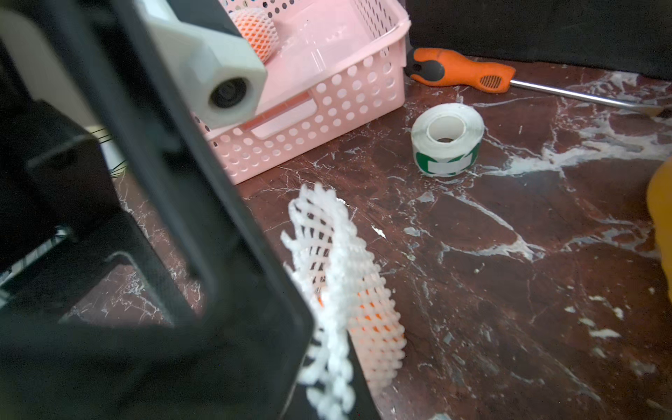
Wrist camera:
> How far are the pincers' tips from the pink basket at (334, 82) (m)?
About 0.184 metres from the pink basket at (334, 82).
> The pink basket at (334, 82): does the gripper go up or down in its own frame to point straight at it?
In the gripper's frame, pointing straight at the pink basket at (334, 82) requires the gripper to move up.
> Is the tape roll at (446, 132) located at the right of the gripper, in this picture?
yes
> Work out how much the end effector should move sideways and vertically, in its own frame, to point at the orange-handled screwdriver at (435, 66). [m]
The gripper should go 0.100 metres to the right and 0.100 metres up.
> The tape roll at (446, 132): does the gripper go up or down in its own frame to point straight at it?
To aim directly at the tape roll at (446, 132), the end effector must shift, in its own frame, up.
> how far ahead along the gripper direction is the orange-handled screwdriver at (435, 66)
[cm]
20.2 centimetres or so.
